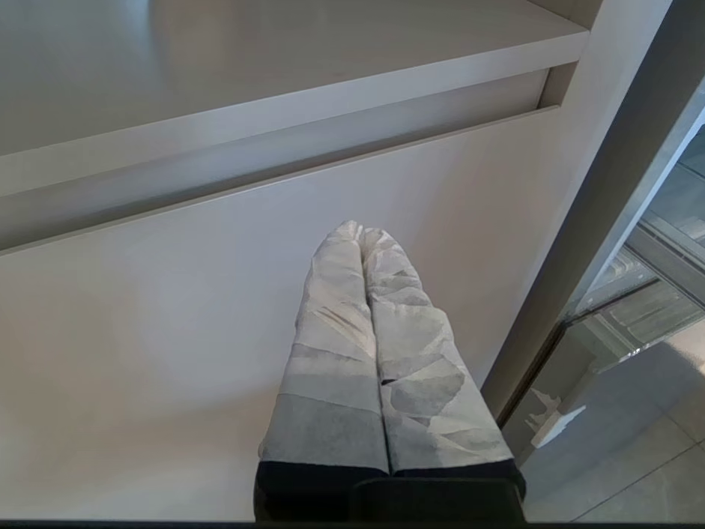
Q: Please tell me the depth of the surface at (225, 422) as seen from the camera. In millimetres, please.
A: Around 372 millimetres
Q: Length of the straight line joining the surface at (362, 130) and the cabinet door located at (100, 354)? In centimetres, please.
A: Around 18.6 centimetres
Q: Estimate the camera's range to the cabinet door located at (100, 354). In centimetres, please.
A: Around 26.0 centimetres
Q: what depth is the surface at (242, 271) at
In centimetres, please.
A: Around 26.6 centimetres
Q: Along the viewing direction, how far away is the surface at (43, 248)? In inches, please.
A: Around 7.9 inches
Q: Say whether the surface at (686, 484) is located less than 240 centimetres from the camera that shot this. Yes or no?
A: Yes
